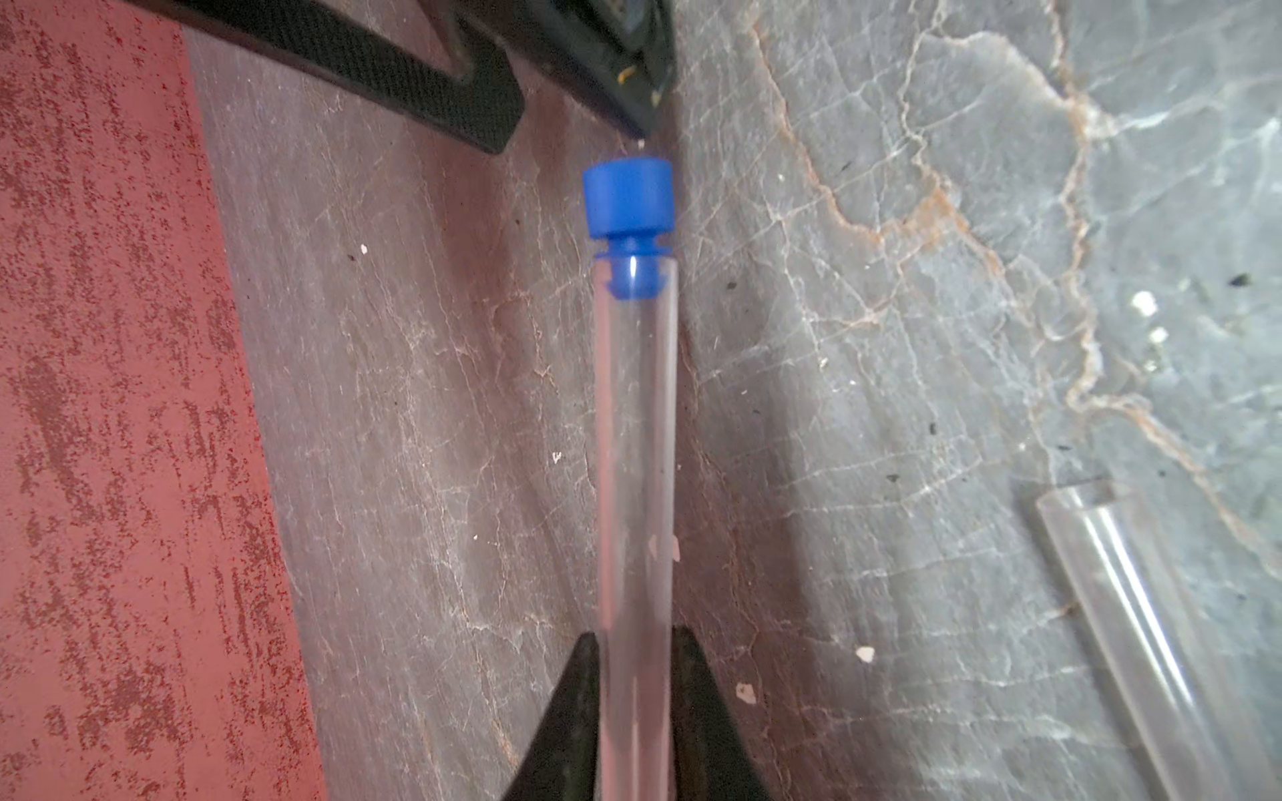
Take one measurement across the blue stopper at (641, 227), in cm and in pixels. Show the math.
Real span ≈ 1.5 cm
Opposite edges: (589, 231), (674, 226)
Span in pixels = √((674 - 589)² + (231 - 226)²) = 85 px
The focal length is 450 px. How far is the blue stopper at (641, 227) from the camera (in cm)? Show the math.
Depth = focal length · real span / span in pixels = 450 · 1.5 / 85 = 7.9 cm
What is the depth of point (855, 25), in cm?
10.6
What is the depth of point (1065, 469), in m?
0.094
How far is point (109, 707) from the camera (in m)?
0.369
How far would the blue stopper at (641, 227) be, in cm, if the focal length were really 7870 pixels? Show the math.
Depth = focal length · real span / span in pixels = 7870 · 1.5 / 85 = 138.9 cm
